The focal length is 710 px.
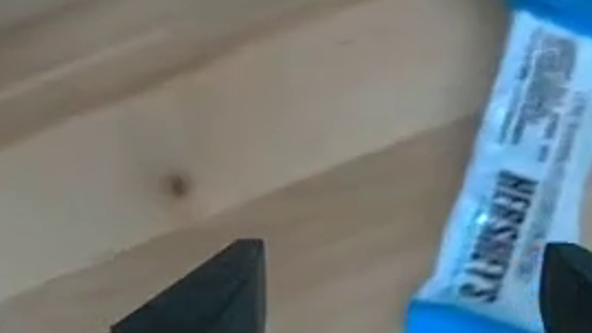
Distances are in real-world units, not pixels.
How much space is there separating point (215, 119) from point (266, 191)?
0.066 ft

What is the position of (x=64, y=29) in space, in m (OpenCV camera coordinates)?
(-0.050, -0.030, 0.161)

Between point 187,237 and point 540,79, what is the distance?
88 millimetres

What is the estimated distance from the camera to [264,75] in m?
0.165

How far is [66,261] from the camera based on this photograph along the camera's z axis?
0.548 ft

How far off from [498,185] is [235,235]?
6.2 centimetres

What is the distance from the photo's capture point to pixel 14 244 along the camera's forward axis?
6.54 inches

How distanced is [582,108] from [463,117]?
0.089 feet

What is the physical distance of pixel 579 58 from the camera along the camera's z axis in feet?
0.512

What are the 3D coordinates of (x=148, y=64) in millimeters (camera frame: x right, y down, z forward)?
(-33, -23, 163)

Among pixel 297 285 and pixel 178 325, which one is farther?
pixel 297 285

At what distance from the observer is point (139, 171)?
16.6cm

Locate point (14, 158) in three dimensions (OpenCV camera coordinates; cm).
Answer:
(-6.2, -0.2, 16.4)

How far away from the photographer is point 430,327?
16.4 centimetres

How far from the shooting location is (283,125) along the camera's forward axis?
0.545ft

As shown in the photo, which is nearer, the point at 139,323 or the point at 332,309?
the point at 139,323

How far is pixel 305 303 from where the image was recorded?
0.171 meters

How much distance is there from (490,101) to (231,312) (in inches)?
3.90

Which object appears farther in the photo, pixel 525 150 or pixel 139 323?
pixel 525 150

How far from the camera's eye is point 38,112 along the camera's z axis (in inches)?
6.42

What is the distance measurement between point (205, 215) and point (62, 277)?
0.115ft
